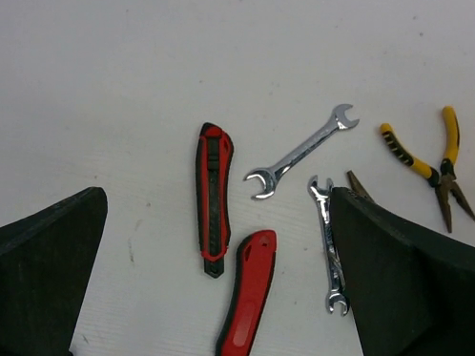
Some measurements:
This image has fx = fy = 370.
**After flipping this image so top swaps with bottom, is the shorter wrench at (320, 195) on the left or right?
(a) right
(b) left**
a

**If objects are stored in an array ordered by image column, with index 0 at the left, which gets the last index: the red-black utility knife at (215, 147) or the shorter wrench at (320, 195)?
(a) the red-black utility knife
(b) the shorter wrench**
b

